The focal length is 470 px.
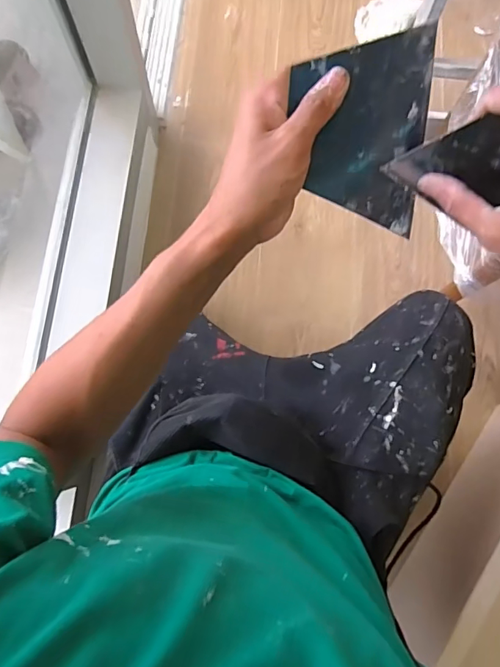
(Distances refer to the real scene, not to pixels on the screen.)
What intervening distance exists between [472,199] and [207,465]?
42.0cm

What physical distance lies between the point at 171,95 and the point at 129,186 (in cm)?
36.1

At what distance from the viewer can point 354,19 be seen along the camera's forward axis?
1.143 metres

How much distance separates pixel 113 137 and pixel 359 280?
569 mm

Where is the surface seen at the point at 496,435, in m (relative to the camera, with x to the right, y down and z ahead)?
(0.436, 0.180, 0.852)

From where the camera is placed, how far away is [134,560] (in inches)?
11.51

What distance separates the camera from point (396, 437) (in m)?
0.598

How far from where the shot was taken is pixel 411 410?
603 mm

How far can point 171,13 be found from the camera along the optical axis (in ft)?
3.781

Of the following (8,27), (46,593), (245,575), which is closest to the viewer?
(46,593)

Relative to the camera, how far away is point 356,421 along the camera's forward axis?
61.9 cm

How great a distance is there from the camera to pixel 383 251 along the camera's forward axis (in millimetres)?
1034

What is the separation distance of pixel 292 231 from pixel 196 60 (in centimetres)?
48.6

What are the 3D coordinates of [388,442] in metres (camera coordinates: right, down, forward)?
(0.172, 0.134, 0.596)

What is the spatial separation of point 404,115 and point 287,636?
1.110 feet

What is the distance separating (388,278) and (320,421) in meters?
0.485

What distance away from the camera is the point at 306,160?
317 millimetres

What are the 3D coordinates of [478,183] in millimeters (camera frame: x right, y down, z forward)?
(164, -107, 335)

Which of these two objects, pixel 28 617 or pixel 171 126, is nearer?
pixel 28 617

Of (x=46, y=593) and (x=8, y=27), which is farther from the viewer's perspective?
(x=8, y=27)

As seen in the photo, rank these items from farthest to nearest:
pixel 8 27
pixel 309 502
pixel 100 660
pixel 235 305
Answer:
pixel 8 27 → pixel 235 305 → pixel 309 502 → pixel 100 660

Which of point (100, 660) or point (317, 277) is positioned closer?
point (100, 660)

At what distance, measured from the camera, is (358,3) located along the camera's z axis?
1162 millimetres
